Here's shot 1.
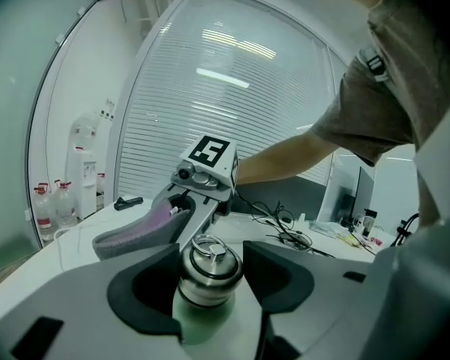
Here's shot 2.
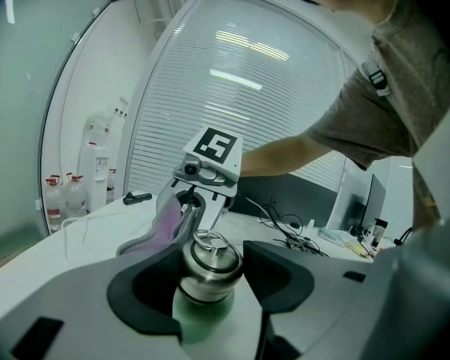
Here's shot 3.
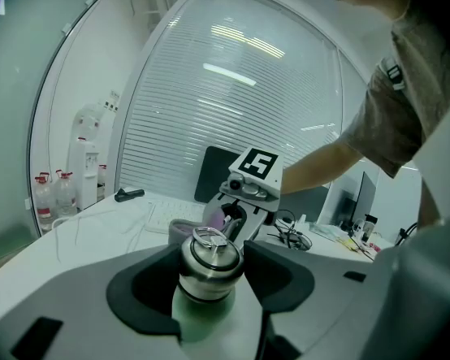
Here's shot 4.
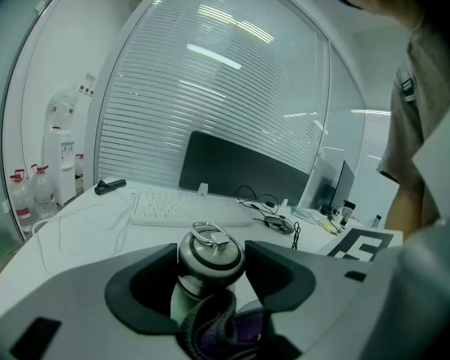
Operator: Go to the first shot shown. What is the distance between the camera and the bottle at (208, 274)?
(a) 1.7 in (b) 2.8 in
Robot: (b)
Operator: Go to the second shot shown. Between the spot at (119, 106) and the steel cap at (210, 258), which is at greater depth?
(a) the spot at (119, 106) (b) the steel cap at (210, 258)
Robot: (a)
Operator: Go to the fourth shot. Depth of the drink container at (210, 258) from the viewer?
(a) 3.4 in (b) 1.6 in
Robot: (a)
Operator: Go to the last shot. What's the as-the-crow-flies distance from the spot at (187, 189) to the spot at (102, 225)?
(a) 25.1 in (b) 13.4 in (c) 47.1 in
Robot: (b)
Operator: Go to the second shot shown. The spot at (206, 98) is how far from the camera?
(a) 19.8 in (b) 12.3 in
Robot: (a)
